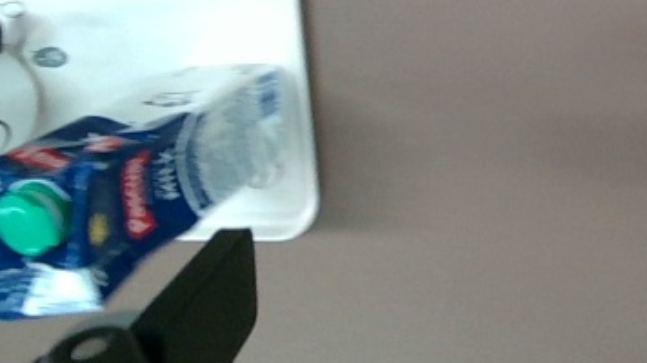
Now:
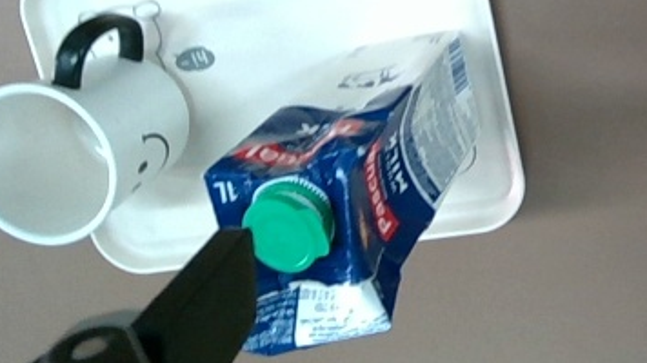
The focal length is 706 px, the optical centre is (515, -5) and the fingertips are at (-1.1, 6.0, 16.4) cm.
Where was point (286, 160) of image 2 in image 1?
[52, 164]
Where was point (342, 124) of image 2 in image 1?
[107, 140]
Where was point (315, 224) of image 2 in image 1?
[53, 219]
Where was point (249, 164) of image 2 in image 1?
[17, 164]
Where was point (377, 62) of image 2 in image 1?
[187, 85]
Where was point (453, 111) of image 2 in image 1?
[253, 134]
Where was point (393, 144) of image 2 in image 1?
[166, 159]
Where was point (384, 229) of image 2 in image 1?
[137, 229]
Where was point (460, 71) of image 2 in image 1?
[271, 100]
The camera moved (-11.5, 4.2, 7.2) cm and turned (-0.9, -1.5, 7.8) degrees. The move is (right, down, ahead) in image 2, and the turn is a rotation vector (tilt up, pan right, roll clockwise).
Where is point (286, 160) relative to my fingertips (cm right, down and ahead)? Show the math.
Match in image 1: (52, 164)
Lens distortion: small
Without the rotation = (52, 164) rotated by (0.9, 1.5, -7.8) degrees = (106, 208)
Shift in x = 106 - 286 = -180 px
Pixels from centre = 106 - 515 = -409 px
Depth = (focal length * move right - pixels from centre * move ahead) / shift = (706 * (-11.5) - (-409) * 7.2) / (-180) = (-8119 - (-2944.8)) / (-180) = -5174.2 / (-180) = 28.7 cm
Right of the camera = (x - centre x) * depth / focal length = (286 - 515) * 28.7 / 706 = -9.3 cm
Down from the camera = (y - centre y) * depth / focal length = (160 - (-5)) * 28.7 / 706 = 6.7 cm
From the fingertips = (right, down, depth) - fingertips = (-9.3, 6.7, 28.7) - (-1.1, 6.0, 16.4) = (-8.2, 0.7, 12.3) cm
Between the fingers? no
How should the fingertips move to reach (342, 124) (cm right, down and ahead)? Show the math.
Match in image 1: (107, 140)
Lens distortion: small
Without the rotation = (107, 140) rotated by (0.9, 1.5, -7.8) degrees = (155, 178)
Shift in x = 155 - 342 = -187 px
Pixels from centre = 155 - 515 = -360 px
Depth = (focal length * move right - pixels from centre * move ahead) / shift = (706 * (-11.5) - (-360) * 7.2) / (-187) = (-8119 - (-2592)) / (-187) = -5527 / (-187) = 29.6 cm
Right of the camera = (x - centre x) * depth / focal length = (342 - 515) * 29.6 / 706 = -7.3 cm
Down from the camera = (y - centre y) * depth / focal length = (124 - (-5)) * 29.6 / 706 = 5.4 cm
From the fingertips = (right, down, depth) - fingertips = (-7.3, 5.4, 29.6) - (-1.1, 6.0, 16.4) = (-6.2, -0.6, 13.2) cm
Between the fingers? no
